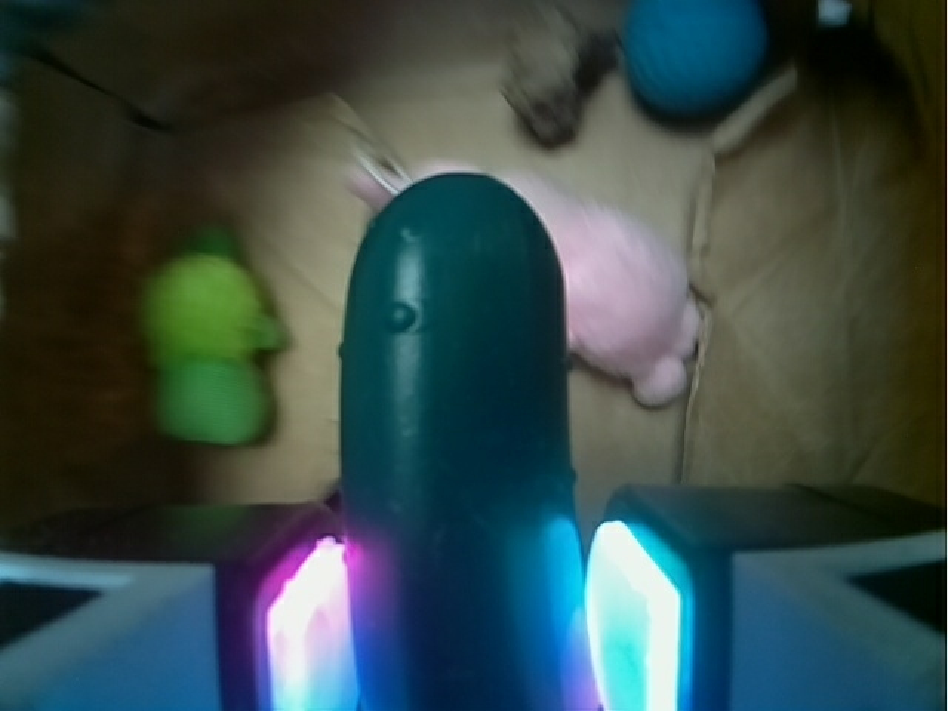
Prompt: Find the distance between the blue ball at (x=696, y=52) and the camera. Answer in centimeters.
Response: 12.8cm.

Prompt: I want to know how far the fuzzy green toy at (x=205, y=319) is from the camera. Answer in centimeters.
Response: 15.4cm.

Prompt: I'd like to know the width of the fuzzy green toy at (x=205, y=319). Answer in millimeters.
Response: 43mm.

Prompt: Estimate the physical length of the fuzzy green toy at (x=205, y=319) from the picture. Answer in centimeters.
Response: 7.7cm.

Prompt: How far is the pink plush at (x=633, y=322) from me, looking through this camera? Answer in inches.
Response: 5.0in.

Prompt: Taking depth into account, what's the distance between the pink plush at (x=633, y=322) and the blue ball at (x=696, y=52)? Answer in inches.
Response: 3.1in.

